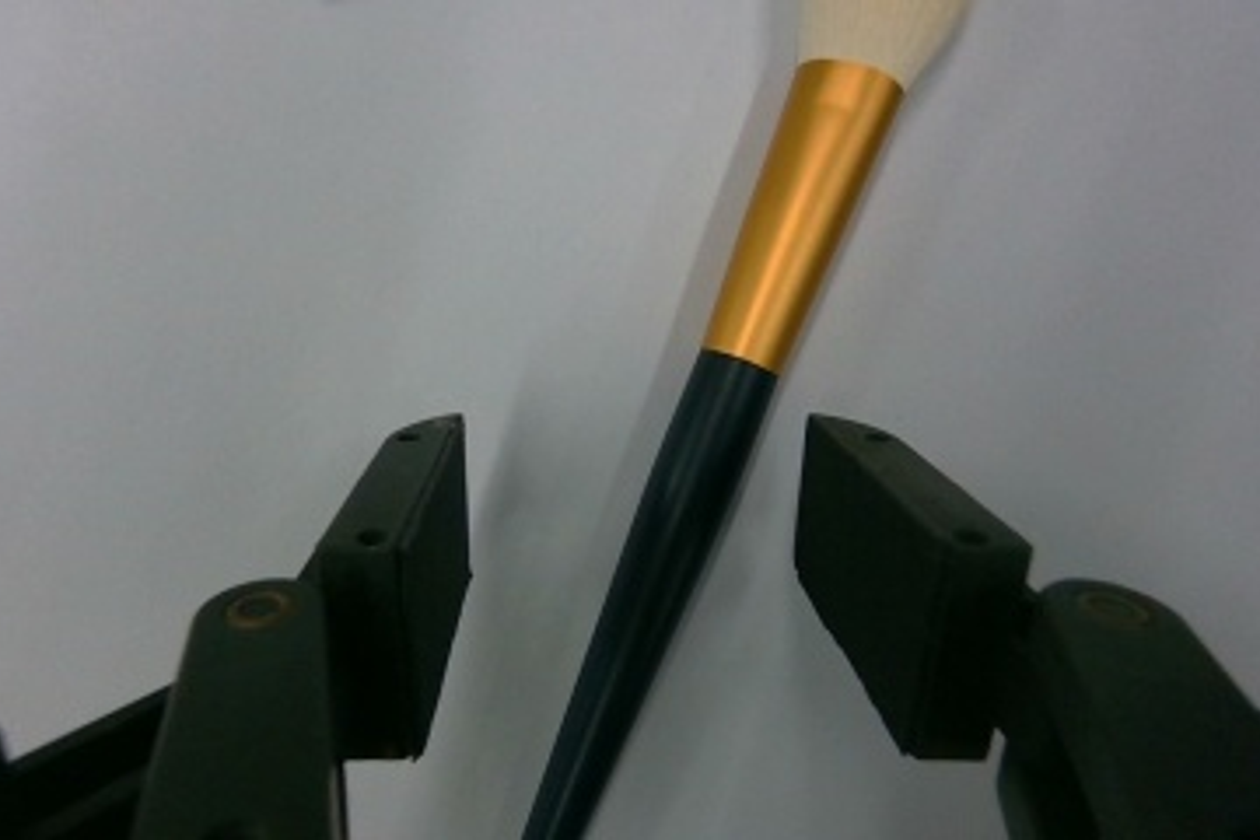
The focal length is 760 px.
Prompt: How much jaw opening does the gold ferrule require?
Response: 1.5 centimeters

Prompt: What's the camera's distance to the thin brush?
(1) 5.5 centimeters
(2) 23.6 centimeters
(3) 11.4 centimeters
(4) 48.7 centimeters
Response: 3

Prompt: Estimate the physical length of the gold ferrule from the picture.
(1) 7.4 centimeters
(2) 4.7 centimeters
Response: 2

